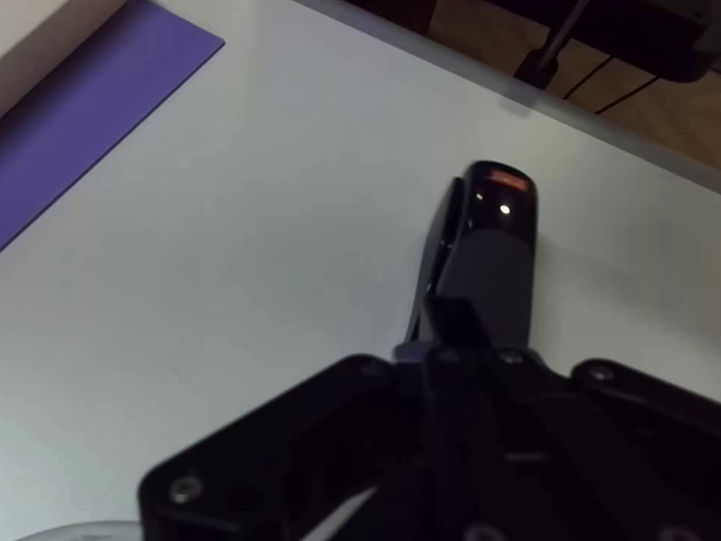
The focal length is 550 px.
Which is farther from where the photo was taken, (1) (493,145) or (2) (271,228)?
(1) (493,145)

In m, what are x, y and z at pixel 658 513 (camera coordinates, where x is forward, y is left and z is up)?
(0.074, -0.039, -0.032)

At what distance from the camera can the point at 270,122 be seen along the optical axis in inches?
10.72

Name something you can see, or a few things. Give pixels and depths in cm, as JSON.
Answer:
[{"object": "purple sheet", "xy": [53, 142], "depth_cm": 24.0}]

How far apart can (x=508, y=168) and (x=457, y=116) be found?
68 millimetres

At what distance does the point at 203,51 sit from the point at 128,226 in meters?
0.114

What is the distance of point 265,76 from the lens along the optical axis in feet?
0.944

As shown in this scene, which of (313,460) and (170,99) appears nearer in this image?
(313,460)

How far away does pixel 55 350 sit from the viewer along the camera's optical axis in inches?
7.74

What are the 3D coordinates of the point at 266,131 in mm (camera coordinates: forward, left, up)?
(269, 46, 68)

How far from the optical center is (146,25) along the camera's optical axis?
28.7 cm

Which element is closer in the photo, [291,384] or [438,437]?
[438,437]

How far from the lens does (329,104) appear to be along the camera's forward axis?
287 mm

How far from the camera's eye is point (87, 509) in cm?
17.4

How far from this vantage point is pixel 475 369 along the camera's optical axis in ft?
0.410

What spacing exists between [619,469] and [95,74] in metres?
0.275

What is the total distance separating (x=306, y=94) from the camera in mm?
287

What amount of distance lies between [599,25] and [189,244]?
0.309 m
